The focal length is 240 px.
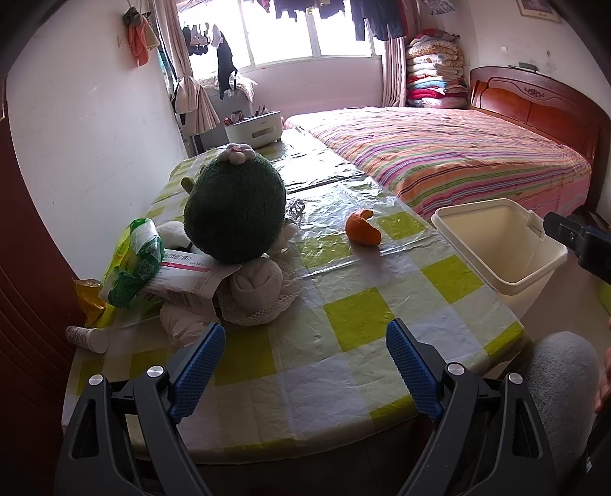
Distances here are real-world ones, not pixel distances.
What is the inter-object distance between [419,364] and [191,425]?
0.566 feet

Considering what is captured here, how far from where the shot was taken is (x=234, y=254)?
19.5 centimetres

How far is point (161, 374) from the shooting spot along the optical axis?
0.064m

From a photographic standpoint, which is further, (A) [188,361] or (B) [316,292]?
(B) [316,292]

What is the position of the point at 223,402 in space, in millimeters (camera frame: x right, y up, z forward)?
(-65, -113, 151)

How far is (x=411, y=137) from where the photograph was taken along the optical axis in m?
0.596

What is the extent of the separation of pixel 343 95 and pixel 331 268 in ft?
9.351

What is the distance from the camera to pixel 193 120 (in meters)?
1.432

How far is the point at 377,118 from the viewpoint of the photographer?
0.927 m

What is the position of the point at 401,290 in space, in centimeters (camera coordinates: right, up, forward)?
(9.1, -3.0, 20.9)

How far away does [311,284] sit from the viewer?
0.236 meters

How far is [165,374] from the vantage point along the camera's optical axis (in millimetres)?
65

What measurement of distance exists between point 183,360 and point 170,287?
0.134m

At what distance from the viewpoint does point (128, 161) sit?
69.7cm

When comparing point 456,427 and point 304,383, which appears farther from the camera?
point 304,383

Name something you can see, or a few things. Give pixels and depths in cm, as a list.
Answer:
- table [359,317]: 19.7 cm
- pink-striped box [183,277]: 19.4 cm
- green-white wrapper [134,263]: 21.4 cm

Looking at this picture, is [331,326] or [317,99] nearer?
[331,326]

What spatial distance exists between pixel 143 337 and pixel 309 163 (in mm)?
489
